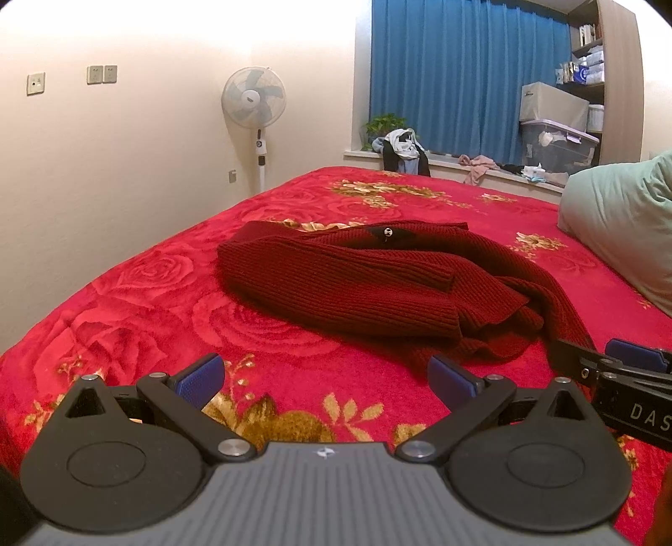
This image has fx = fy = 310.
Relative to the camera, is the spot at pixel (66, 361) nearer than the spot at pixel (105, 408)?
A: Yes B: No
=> B
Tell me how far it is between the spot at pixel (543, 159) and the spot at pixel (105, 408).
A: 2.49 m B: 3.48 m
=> A
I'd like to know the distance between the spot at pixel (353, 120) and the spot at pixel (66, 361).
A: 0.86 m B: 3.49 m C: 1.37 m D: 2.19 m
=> D
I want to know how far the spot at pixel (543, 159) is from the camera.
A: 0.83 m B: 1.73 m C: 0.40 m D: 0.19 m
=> B
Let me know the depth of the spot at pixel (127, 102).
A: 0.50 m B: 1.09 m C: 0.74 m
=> B
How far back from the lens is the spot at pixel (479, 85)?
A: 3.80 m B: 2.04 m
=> B
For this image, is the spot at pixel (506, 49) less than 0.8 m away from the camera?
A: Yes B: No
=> B
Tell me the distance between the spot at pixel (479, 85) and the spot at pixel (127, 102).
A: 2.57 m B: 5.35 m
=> A
